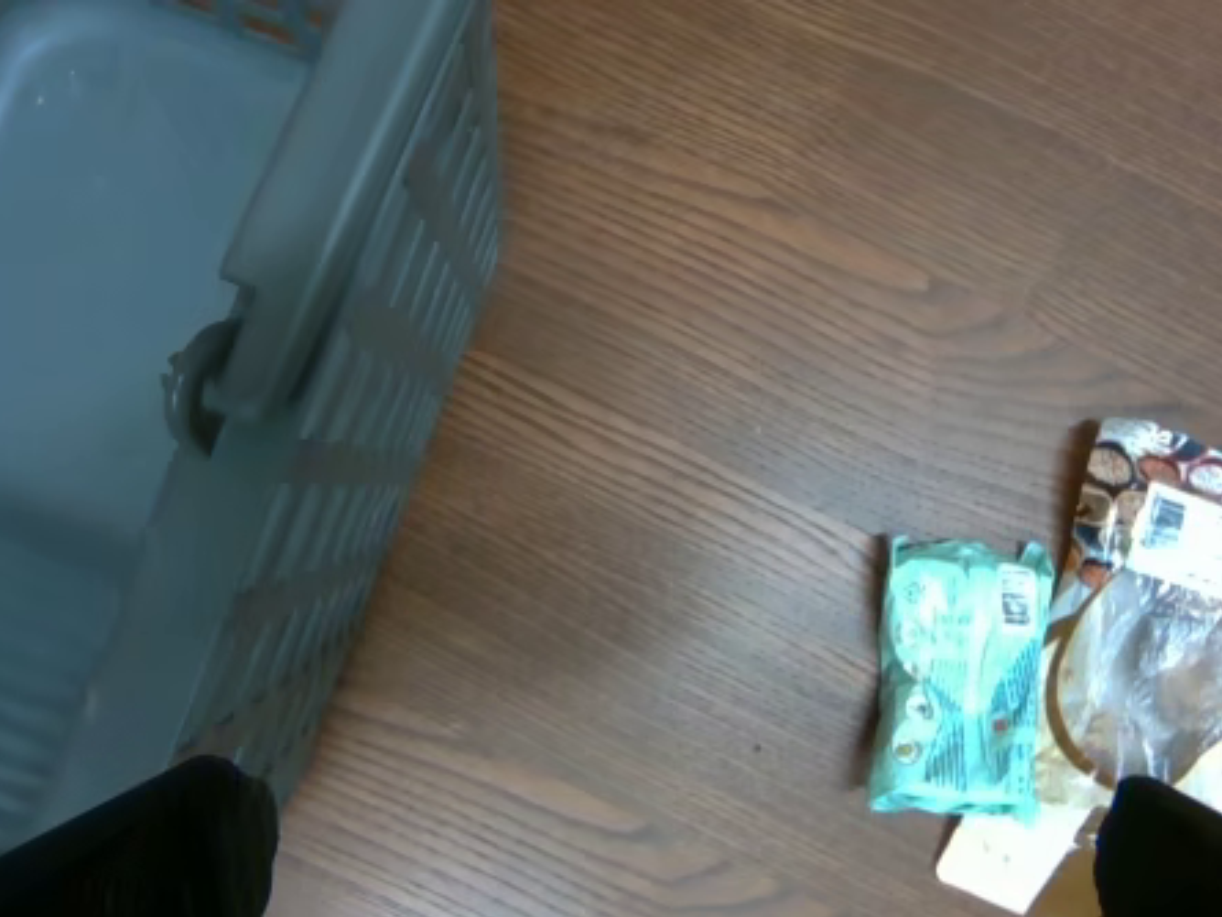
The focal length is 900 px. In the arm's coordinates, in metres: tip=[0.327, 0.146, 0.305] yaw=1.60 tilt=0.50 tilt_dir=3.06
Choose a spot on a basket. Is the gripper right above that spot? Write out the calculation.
Basket: pixel (42, 413)
Spot straight below the gripper: (633, 598)
Error right in the image ≈ -0.252 m
Error up in the image ≈ 0.078 m
Image right, in the arm's axes = (cos(yaw), sin(yaw)) = (cos(1.60), sin(1.60)) = (-0.029, 1.000)
Image up, in the arm's axes = (-sin(yaw), cos(yaw)) = (-1.000, -0.029)
Move = error right * image right + error up * image up = -0.252 * (-0.029, 1.000) + 0.078 * (-1.000, -0.029) = (-0.071, -0.254) m
Target = tip + move = (0.327, 0.146) + (-0.071, -0.254) = (0.256, -0.108) m
Length of the move = sqrt((-0.071)^2 + (-0.254)^2) = 0.264 m
Lined up (within 0.02 m)? 0.264 >= 0.02, so no
